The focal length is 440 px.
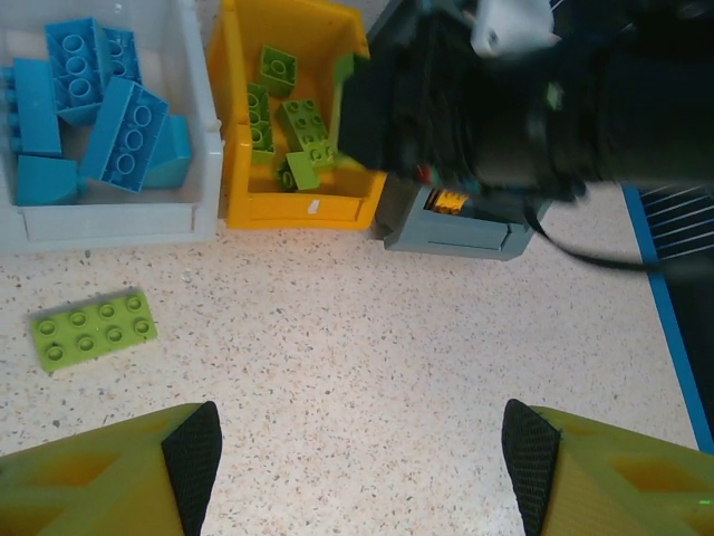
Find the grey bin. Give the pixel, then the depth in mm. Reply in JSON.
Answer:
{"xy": [457, 235], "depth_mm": 386}

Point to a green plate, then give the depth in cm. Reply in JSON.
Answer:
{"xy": [93, 327], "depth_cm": 26.6}

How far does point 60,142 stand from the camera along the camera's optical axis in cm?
26.7

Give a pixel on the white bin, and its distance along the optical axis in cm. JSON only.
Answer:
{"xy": [112, 223], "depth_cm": 26.0}

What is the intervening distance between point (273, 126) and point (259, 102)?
2.4cm

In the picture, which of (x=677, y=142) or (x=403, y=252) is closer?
(x=677, y=142)

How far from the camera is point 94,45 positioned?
281mm

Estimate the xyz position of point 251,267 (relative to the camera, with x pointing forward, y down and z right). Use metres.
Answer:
(0.338, 0.000, -0.082)

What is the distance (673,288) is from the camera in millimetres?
671

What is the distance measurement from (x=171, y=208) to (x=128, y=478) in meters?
0.241

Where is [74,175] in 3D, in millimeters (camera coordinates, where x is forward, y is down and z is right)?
(263, -56, -173)

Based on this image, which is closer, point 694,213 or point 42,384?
point 42,384

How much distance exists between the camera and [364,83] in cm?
21.5

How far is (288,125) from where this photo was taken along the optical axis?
372mm

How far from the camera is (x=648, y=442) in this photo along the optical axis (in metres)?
0.070

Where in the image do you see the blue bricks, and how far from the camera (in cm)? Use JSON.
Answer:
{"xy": [106, 112], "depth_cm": 26.0}

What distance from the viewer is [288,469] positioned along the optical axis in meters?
0.309

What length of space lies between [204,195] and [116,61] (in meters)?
0.116

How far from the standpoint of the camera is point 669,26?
134mm

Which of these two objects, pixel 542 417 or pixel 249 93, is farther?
pixel 249 93

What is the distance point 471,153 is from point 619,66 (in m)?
0.061

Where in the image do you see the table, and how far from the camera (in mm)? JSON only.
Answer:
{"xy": [368, 335], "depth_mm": 374}
